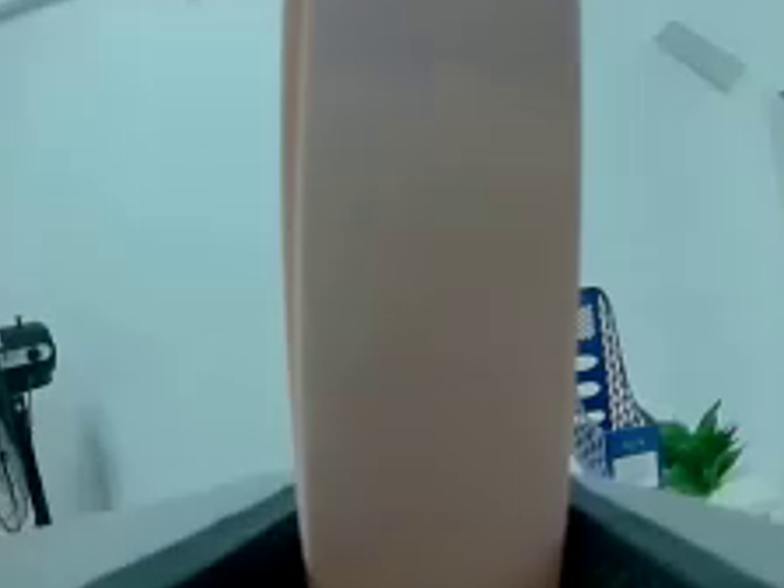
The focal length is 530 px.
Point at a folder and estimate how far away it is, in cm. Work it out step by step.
Location: (435, 386)
Opposite edges: (295, 428), (568, 428)
Apparent span = 568 - 295 = 273 px
Physical span ≈ 4.0 cm
Depth = focal length × physical span / apparent span = 530 × 4.0 / 273 = 7.8 cm
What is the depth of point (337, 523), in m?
0.072
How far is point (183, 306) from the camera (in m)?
1.268
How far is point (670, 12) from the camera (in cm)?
114.1
